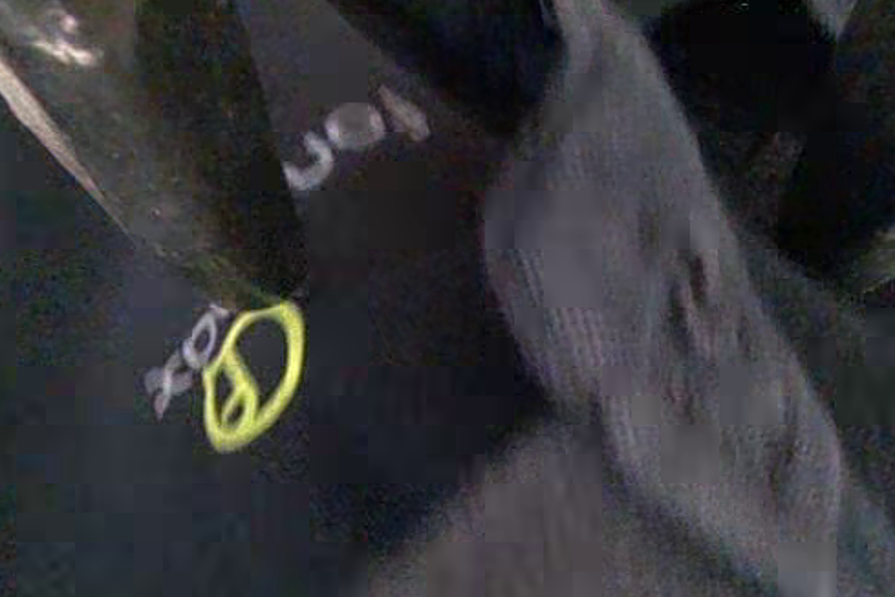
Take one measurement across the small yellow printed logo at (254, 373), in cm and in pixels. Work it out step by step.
True span ≈ 2.4 cm
Edge pixels: (210, 444), (296, 307)
Span in pixels = √((296 − 210)² + (444 − 307)²) = 162 px
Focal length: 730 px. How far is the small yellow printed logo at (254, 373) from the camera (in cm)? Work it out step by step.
Depth = focal length × true span ÷ span in pixels = 730 × 2.4 ÷ 162 = 10.8 cm
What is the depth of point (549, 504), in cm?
6.3
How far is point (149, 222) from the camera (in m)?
0.07
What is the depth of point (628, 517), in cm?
6.3
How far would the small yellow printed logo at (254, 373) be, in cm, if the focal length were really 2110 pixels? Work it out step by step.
Depth = focal length × true span ÷ span in pixels = 2110 × 2.4 ÷ 162 = 31.3 cm
